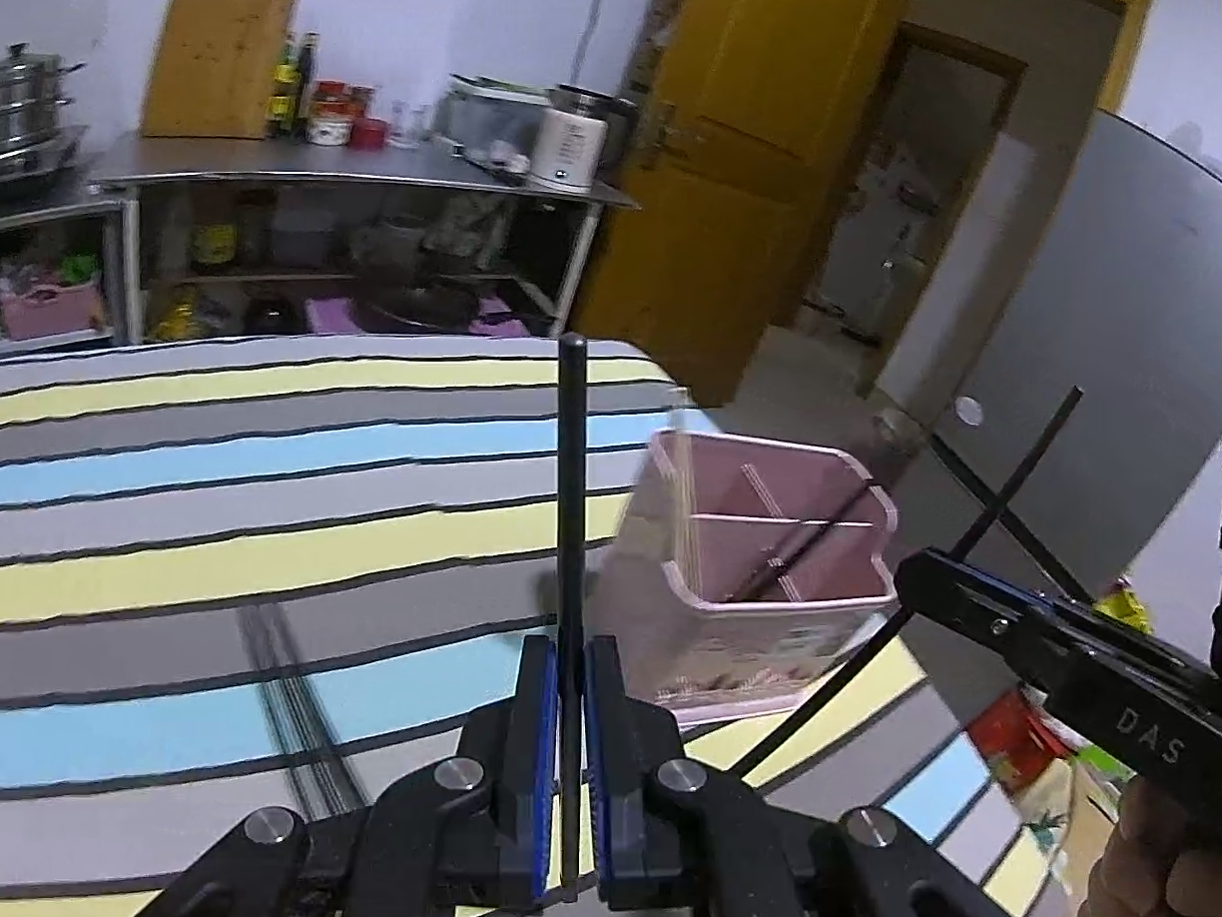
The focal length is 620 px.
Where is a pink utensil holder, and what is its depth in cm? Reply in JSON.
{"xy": [694, 649], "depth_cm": 29.4}
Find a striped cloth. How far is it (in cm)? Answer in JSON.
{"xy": [406, 554], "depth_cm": 38.0}
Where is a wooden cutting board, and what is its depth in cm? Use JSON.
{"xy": [223, 36], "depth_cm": 92.2}
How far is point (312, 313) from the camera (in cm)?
133.9
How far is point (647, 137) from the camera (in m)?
1.33
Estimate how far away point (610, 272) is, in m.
1.58
